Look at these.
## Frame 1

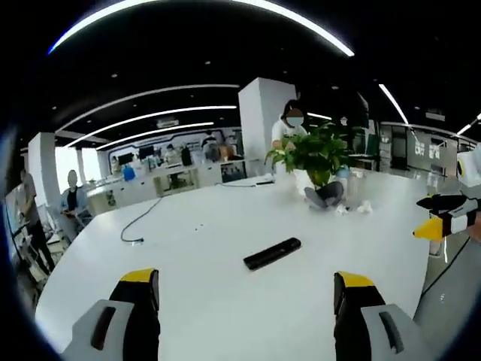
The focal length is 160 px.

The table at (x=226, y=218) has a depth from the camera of 58 cm.
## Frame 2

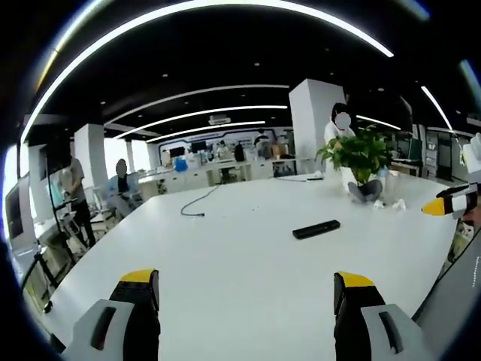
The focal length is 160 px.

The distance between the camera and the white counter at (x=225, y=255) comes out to 36 cm.
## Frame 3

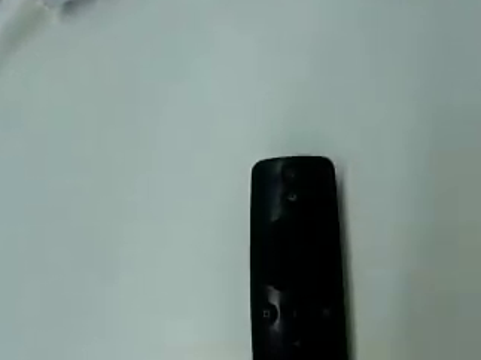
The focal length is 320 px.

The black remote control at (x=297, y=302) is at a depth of 10 cm.
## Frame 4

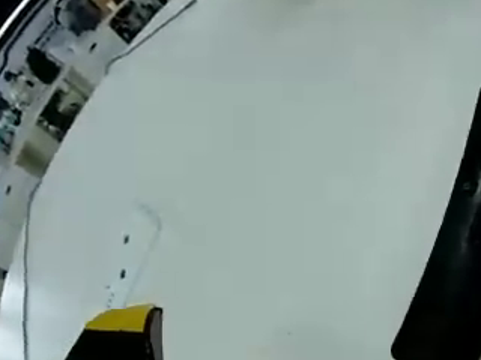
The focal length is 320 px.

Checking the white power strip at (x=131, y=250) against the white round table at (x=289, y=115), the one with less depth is the white round table.
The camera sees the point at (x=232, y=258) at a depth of 21 cm.
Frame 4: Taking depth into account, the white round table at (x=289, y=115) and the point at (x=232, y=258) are 11 cm apart.
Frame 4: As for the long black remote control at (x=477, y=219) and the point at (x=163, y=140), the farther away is the point at (x=163, y=140).
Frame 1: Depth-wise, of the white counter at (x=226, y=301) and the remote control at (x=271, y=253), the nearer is the white counter.
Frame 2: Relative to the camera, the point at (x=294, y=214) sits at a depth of 55 cm.
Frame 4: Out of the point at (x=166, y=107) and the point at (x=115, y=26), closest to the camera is the point at (x=166, y=107).
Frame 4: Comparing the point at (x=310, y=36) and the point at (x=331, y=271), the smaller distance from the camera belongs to the point at (x=331, y=271).
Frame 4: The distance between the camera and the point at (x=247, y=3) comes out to 40 cm.
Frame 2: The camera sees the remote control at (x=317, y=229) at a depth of 41 cm.
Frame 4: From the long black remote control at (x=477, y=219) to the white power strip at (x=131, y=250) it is 28 cm.
